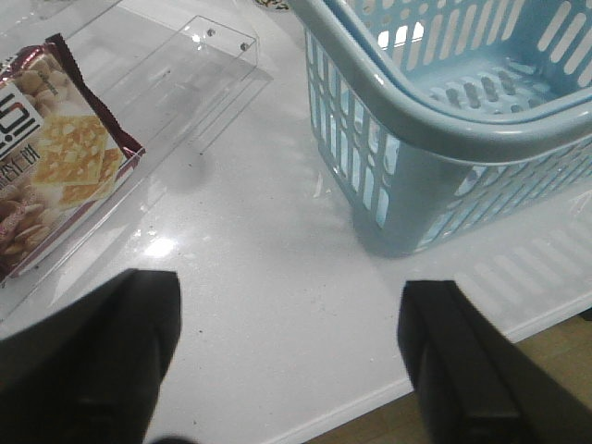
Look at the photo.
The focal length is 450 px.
i need the depth for the spot at (139, 137)
Tell me briefly.
Answer: The camera is 440 millimeters from the spot at (139, 137).
If you measured straight from the spot at (420, 97) to the spot at (104, 391) with a ruler, what would you get? Tell me briefly.
Answer: Roughly 176 millimeters.
What's the range from the camera to the spot at (260, 55)? Tell me briefly.
Answer: It's 509 millimeters away.
